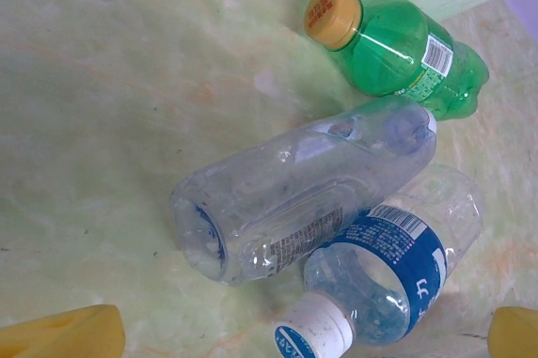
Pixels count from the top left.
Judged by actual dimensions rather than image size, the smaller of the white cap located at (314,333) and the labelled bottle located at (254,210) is the white cap.
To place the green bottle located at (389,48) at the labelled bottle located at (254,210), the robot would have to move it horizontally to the left in the image.
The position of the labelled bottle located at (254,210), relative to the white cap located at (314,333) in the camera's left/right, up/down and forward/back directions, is 2.3cm to the left, 5.2cm up and 1.8cm back.
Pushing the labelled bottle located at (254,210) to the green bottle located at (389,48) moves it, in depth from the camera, farther
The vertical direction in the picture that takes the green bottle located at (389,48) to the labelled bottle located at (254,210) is down.
